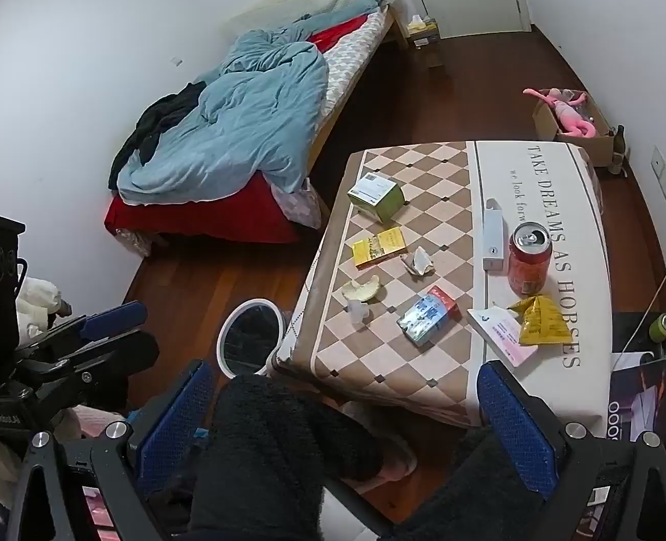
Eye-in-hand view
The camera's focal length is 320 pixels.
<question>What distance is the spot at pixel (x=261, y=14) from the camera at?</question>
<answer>Maybe 2155 mm.</answer>
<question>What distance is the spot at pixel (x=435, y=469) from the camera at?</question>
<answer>Maybe 713 mm.</answer>
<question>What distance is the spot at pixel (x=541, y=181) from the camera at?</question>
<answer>Maybe 526 mm.</answer>
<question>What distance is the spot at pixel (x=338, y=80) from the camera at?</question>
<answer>Maybe 1170 mm.</answer>
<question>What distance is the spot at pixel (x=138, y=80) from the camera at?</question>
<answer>Maybe 1755 mm.</answer>
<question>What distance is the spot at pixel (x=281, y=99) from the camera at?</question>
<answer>Maybe 1080 mm.</answer>
